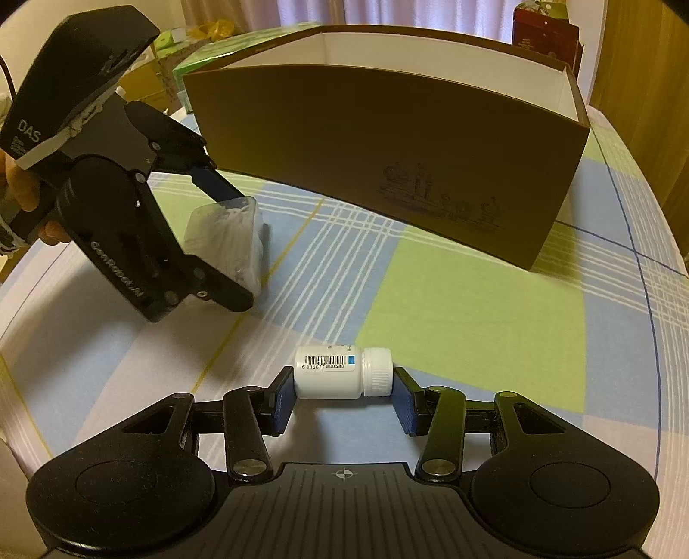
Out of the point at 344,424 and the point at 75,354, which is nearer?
the point at 344,424

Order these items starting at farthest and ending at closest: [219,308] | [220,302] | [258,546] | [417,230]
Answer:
[417,230] > [219,308] > [220,302] > [258,546]

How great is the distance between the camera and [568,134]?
0.385 ft

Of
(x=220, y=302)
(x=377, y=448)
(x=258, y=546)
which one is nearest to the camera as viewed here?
(x=258, y=546)

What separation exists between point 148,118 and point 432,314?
0.232 meters

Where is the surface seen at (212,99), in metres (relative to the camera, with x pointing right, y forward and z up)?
(-0.119, 0.236, 0.182)

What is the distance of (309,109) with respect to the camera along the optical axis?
0.655 ft

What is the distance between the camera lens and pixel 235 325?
0.199 metres

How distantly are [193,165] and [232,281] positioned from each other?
3.90 inches

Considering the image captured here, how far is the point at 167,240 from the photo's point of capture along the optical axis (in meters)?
0.138

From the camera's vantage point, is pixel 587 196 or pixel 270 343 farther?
pixel 587 196

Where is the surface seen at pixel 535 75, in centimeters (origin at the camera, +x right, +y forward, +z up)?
(21.7, 24.8, 25.0)

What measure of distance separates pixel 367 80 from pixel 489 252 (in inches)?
5.60

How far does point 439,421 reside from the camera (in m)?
0.077

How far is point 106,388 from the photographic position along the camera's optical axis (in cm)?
17.5

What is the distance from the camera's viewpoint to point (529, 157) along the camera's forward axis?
142 millimetres

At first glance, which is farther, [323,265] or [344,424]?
[323,265]

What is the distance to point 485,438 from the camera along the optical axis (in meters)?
0.141

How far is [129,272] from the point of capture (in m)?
0.121

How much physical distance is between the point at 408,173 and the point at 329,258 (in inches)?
3.17

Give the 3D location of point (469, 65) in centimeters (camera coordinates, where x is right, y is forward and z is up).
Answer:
(14.9, 28.6, 27.6)

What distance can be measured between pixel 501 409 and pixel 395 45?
1.384 ft

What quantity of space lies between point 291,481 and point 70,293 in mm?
315
